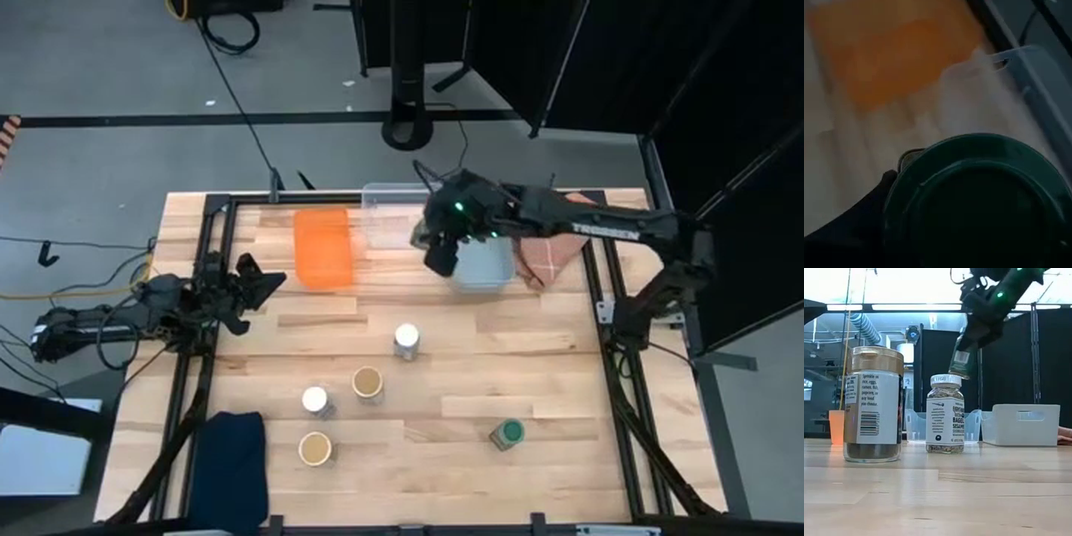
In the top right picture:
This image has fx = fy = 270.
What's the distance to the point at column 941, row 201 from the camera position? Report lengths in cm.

6.4

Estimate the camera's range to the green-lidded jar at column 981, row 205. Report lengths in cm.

6.4

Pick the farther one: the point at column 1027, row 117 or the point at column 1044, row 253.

point at column 1027, row 117

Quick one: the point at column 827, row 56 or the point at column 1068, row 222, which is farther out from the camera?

point at column 827, row 56

